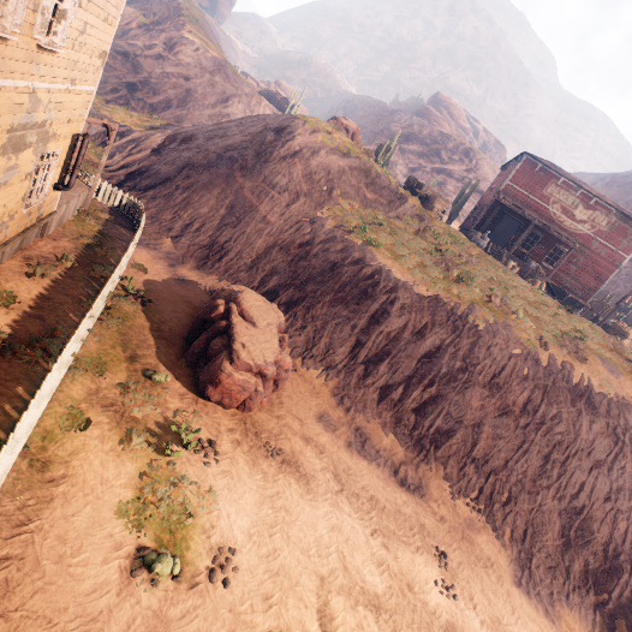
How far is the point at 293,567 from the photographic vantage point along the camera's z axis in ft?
25.4

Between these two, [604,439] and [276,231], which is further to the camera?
[276,231]

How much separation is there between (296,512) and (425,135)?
62.2m

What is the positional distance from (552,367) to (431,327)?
4.92m

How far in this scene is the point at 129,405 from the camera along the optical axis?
879 centimetres

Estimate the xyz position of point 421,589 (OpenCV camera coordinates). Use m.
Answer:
(2.45, 6.35, 9.03)

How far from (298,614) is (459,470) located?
8.09 metres

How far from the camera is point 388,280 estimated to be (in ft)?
51.8

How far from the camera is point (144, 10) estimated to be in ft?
150

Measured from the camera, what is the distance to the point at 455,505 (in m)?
12.3

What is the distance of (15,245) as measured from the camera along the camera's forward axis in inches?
426

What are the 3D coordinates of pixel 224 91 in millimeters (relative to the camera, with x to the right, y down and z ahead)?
(-10294, -25211, 42837)

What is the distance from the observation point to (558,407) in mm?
13987

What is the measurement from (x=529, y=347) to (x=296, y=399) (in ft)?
31.4

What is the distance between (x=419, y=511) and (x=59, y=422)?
31.7 feet

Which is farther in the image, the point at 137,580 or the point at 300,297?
the point at 300,297

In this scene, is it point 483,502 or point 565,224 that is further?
point 565,224

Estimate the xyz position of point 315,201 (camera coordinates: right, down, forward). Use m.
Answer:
(-0.02, -5.83, 19.34)

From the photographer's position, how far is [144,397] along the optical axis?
908 centimetres

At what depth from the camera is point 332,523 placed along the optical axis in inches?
364

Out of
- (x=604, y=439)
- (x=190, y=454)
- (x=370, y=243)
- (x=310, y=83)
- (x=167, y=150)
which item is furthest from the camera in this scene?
(x=310, y=83)

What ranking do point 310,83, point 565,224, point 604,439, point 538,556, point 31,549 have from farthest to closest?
1. point 310,83
2. point 565,224
3. point 604,439
4. point 538,556
5. point 31,549

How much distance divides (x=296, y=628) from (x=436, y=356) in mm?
10042
